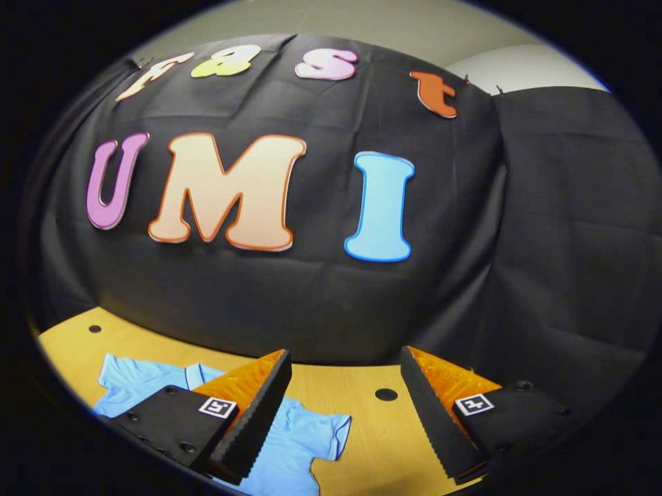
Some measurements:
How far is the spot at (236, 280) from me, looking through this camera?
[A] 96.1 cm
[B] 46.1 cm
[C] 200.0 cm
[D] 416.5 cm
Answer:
B
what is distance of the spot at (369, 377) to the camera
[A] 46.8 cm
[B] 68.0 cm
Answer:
A
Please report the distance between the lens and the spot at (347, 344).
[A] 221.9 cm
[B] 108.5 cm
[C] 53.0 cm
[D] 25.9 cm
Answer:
C
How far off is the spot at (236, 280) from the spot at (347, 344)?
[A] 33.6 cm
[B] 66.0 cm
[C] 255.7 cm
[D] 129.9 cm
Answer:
A
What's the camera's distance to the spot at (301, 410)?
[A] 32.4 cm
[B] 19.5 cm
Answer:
A
